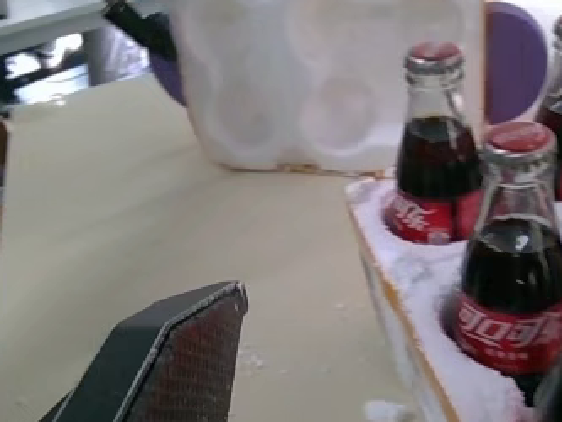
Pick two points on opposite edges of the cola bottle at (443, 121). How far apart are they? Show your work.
Physical span ≈ 9.8 cm
Edges: (427, 242), (454, 44)
Span in pixels = √((454 - 427)² + (242 - 44)²) = 200 px
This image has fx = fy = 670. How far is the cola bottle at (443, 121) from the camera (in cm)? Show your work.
Distance = focal length · physical span / span in pixels = 670 · 9.8 / 200 = 32.8 cm
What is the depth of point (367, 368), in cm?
40.6
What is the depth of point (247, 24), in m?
0.506
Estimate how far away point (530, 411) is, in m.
0.261
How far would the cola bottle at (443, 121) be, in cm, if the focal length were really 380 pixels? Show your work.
Distance = focal length · physical span / span in pixels = 380 · 9.8 / 200 = 18.6 cm
